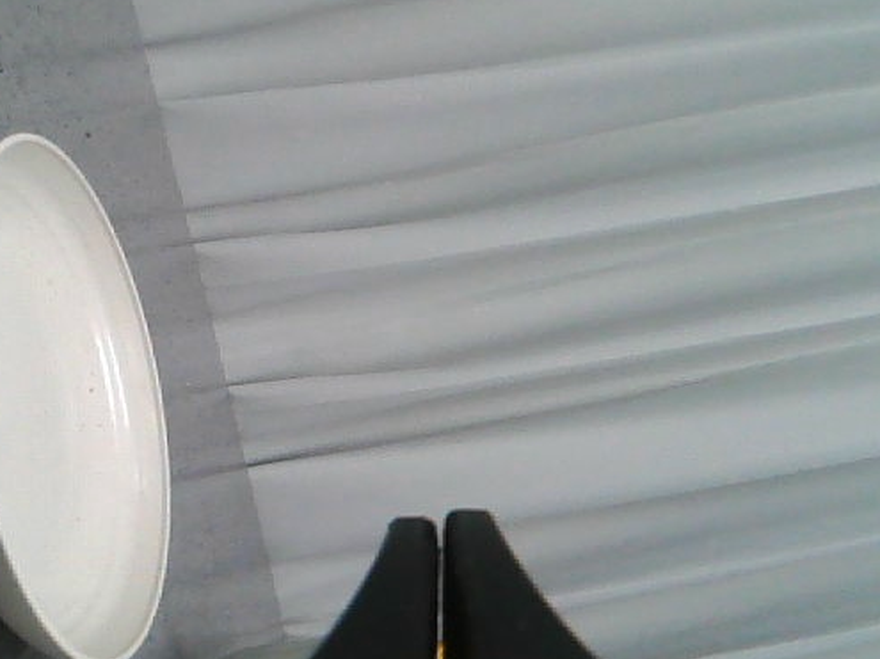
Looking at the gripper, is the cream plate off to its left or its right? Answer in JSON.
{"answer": "left"}
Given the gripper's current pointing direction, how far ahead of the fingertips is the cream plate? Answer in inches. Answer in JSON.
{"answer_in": 9.0}
